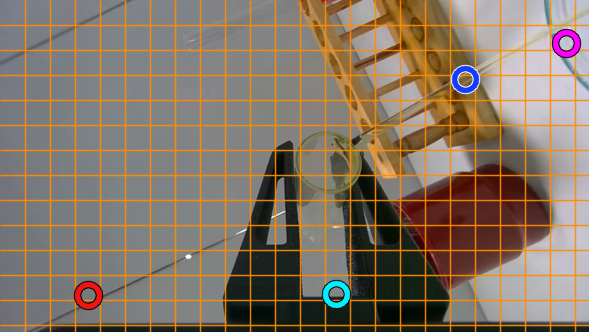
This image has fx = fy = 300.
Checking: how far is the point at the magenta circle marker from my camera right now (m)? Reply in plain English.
The point at the magenta circle marker has a depth from the camera of 0.149 metres.
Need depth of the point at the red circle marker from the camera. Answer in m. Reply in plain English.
The depth of the point at the red circle marker is 0.431 metres.
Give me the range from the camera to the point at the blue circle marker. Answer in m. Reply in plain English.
The camera is separated from the point at the blue circle marker by 0.220 metres.
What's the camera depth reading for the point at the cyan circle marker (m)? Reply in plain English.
Measured from the camera, the point at the cyan circle marker is 0.437 metres away.
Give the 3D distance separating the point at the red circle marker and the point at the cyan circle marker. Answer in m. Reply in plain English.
The estimated distance from the point at the cyan circle marker to the point at the red circle marker is 0.366 metres.
